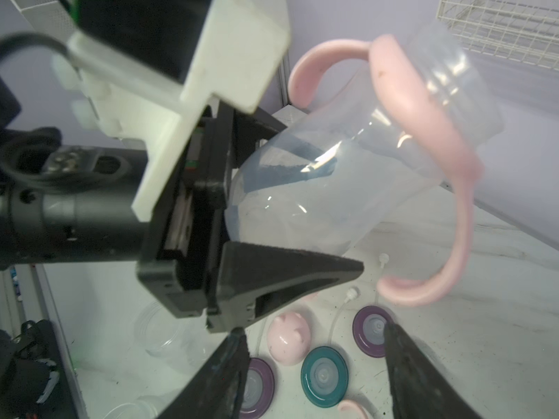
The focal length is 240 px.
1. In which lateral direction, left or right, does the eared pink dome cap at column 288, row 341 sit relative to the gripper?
Left, no doubt.
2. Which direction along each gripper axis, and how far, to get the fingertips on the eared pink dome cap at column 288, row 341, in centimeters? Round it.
Shift 4 centimeters left, 22 centimeters down and 16 centimeters forward.
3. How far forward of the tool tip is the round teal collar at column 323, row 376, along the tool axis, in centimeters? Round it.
13 centimeters ahead.
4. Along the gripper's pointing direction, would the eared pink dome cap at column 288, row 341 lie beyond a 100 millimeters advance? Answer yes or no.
Yes
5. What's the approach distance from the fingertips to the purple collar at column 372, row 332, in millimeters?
The purple collar at column 372, row 332: 180 millimeters.
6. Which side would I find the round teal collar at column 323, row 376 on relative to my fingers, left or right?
That's right.
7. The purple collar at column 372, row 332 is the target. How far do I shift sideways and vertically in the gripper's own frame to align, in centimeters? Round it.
To line the gripper up with the purple collar at column 372, row 332 in its own frame, it should move 9 centimeters right and 24 centimeters down.
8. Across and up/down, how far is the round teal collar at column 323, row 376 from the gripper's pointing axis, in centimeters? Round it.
To line the gripper up with the round teal collar at column 323, row 376 in its own frame, it should move 1 centimeter right and 25 centimeters down.
